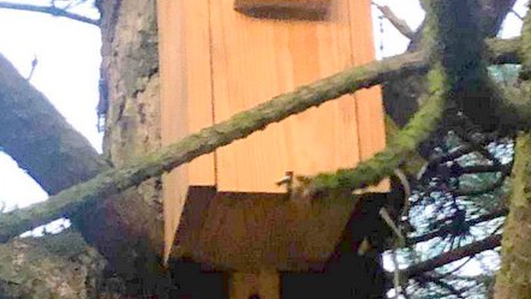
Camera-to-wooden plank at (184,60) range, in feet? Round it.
approx. 5ft
